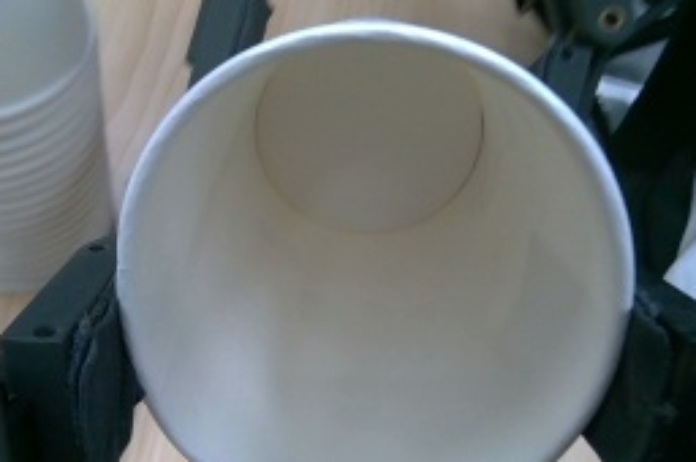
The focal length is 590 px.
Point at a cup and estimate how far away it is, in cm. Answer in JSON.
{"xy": [373, 278], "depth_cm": 13.6}
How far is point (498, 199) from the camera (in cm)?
11.8
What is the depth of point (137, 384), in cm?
8.9
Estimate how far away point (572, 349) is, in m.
0.08
